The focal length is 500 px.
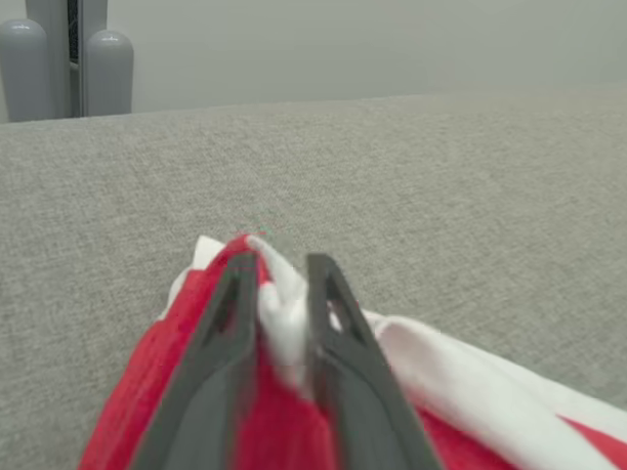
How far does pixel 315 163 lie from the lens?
178 mm

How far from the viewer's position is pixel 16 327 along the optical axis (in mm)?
107

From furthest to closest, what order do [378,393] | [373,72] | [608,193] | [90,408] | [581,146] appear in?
[373,72] > [581,146] > [608,193] > [90,408] > [378,393]

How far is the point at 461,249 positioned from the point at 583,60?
774 millimetres

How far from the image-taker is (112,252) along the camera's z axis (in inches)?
5.02

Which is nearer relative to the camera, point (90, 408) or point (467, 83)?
point (90, 408)

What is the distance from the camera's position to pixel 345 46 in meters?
0.548

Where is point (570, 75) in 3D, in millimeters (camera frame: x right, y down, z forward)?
(409, -255, 798)

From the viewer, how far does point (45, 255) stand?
0.122 meters

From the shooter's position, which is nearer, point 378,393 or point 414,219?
point 378,393

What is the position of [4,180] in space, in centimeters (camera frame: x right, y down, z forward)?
(-8.8, -1.6, 13.8)

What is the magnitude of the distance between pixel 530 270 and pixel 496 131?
9.3cm

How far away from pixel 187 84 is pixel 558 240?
1.344ft

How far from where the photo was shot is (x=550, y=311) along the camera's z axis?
15.2 centimetres

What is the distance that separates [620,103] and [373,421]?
0.321m

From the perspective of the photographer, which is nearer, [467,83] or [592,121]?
[592,121]

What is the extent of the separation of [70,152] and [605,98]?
30.6cm

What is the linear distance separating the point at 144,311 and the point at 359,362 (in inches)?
2.52

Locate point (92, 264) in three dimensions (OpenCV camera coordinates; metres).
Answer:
(-0.055, 0.007, 0.123)

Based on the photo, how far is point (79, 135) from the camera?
16.0 centimetres

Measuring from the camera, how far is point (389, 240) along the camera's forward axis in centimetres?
15.7

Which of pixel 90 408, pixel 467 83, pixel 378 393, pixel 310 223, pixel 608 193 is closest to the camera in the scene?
pixel 378 393

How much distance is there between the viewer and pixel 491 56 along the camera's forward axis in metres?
0.678
